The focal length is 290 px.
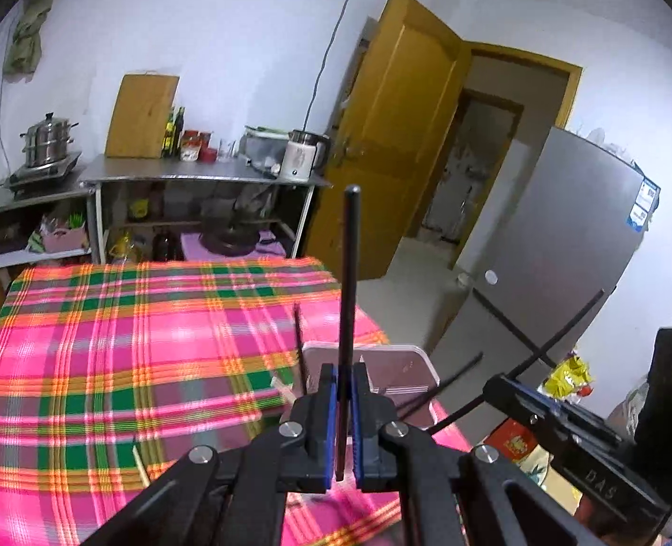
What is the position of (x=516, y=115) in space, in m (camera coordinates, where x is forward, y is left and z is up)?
(2.261, -1.829, 1.677)

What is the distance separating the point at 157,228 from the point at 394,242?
5.253 ft

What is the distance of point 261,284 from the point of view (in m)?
0.585

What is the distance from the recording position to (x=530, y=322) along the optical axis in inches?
35.24

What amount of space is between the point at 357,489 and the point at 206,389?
0.231 m

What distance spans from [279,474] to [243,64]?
1.700m

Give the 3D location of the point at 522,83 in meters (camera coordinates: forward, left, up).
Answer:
(2.001, -1.831, 1.952)

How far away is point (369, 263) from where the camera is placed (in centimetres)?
210.6

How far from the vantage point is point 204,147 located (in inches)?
50.86

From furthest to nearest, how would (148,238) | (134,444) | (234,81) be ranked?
(148,238) → (234,81) → (134,444)

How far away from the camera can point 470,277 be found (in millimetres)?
2781

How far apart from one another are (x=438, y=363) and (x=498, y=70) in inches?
119.79

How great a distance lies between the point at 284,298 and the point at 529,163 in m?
2.699

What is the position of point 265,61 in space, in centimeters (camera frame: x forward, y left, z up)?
(124.8, 38.2, 116.0)

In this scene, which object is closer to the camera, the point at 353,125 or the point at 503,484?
the point at 503,484

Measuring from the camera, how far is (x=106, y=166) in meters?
0.921

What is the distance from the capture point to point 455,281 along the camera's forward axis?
2.759 metres

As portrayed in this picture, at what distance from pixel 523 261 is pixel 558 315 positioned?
0.789 ft

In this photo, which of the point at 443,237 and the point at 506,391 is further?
the point at 443,237

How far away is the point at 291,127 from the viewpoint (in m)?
1.575

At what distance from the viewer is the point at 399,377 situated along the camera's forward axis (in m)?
0.331

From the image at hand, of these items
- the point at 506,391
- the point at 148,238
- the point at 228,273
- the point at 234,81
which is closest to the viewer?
the point at 506,391

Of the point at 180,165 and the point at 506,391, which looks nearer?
the point at 506,391
